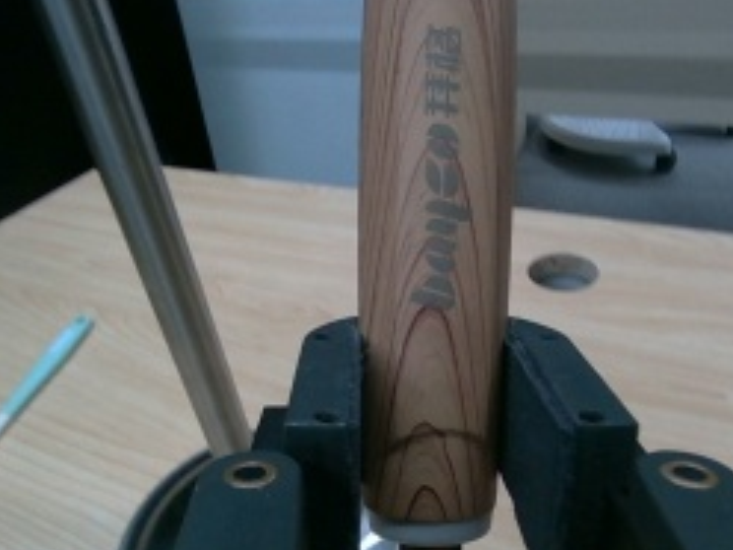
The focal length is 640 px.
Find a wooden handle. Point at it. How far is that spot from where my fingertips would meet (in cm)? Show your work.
Where the fingertips would meet: pixel (424, 368), depth ≈ 11.2 cm
Wooden handle: pixel (438, 19), depth ≈ 9.0 cm
Ahead = object depth − fingertip depth = 9.0 − 11.2 = -2.2 cm
Right of the fingertips ≈ 0.0 cm
Down from the fingertips ≈ -5.1 cm
Straight-line distance = √(ahead² + right² + down²) = √((-2.2)² + 0.0² + (-5.1)²) = 5.6 cm
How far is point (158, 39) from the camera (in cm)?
152.6
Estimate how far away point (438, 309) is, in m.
0.094
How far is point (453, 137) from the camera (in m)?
0.092
